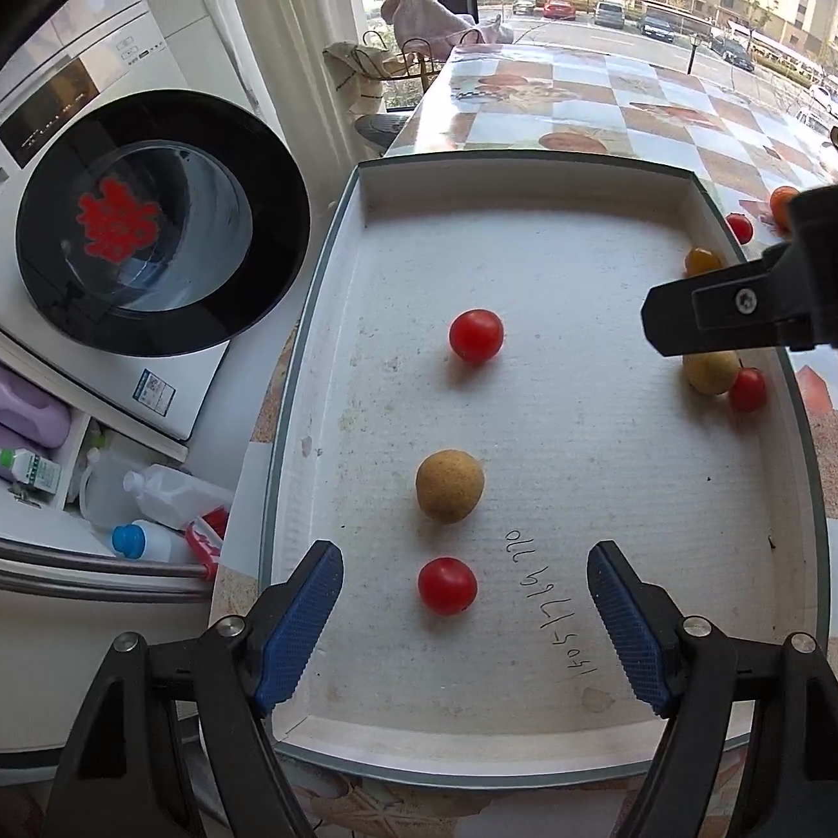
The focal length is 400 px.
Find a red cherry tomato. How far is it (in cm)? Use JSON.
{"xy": [447, 584], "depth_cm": 12.7}
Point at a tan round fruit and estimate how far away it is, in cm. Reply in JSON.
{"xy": [450, 485], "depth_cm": 13.2}
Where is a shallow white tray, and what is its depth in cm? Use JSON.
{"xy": [688, 192], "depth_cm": 18.5}
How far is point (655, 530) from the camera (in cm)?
14.1
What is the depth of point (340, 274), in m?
0.18
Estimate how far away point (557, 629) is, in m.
0.13
